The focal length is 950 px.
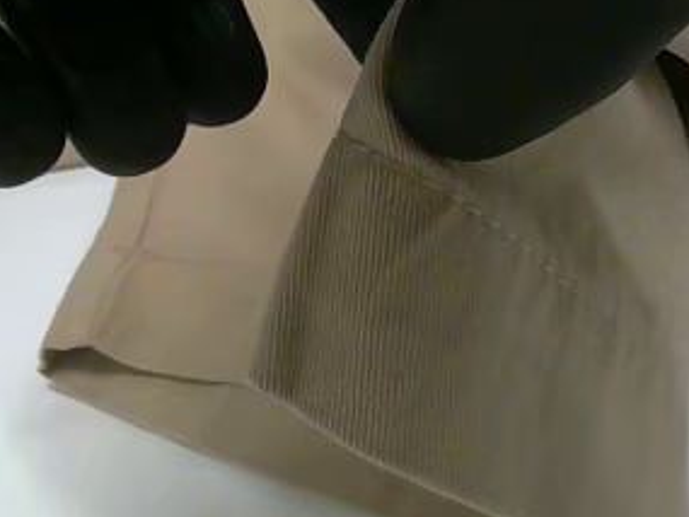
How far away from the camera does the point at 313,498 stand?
215mm

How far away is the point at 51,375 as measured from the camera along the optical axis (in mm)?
283

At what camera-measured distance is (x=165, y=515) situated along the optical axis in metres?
0.230

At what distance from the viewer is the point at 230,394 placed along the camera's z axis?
245 mm

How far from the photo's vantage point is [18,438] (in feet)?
0.896

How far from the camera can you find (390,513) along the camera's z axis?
206 millimetres

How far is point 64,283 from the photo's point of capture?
32.5 cm
